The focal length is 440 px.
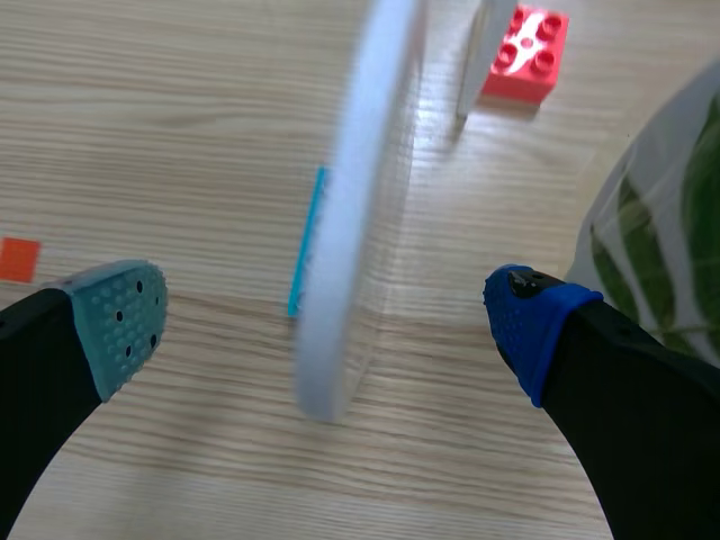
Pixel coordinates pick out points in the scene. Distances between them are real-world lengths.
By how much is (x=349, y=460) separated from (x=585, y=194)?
16.5 cm

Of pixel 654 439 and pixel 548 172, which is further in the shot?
pixel 548 172

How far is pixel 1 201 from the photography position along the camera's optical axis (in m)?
0.211

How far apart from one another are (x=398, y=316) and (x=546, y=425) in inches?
3.27

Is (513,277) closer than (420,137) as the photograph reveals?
Yes

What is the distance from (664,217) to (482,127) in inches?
4.51

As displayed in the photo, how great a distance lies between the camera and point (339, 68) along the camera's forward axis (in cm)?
21.3

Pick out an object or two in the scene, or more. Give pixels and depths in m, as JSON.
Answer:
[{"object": "green-leaf card", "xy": [664, 215], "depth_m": 0.110}, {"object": "red brick", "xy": [523, 57], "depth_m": 0.191}]

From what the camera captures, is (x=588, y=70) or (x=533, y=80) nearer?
(x=533, y=80)

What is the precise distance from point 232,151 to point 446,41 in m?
0.117

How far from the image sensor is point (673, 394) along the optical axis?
0.063 m

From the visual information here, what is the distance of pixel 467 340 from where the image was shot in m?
0.202

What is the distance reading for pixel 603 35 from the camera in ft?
0.694

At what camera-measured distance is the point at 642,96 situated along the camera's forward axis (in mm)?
208

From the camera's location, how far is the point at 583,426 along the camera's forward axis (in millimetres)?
85

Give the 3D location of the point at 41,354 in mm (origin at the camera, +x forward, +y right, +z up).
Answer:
(84, -63, -17)

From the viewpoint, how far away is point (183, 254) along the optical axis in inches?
8.16

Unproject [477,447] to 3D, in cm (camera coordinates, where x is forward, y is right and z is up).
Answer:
(19.8, 5.0, -8.1)
